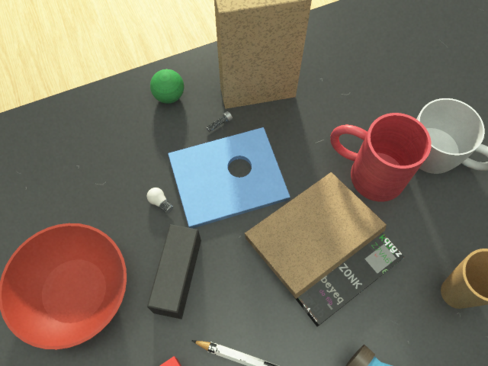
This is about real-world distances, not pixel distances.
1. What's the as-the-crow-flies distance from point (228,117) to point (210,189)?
Approximately 0.10 m
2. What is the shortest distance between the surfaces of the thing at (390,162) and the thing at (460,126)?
Approximately 0.01 m
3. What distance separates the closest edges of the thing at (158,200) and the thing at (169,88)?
Approximately 0.12 m
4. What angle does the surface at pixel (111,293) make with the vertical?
Approximately 45 deg
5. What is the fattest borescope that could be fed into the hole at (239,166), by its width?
Approximately 0.03 m
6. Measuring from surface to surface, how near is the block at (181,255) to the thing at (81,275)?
Approximately 0.03 m
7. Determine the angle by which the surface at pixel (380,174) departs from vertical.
Approximately 0 deg
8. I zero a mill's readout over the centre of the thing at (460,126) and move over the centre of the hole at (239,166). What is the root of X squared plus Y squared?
Approximately 0.24 m
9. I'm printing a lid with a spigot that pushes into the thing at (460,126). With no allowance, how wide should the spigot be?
Approximately 0.07 m
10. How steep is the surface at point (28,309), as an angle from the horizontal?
Approximately 47 deg
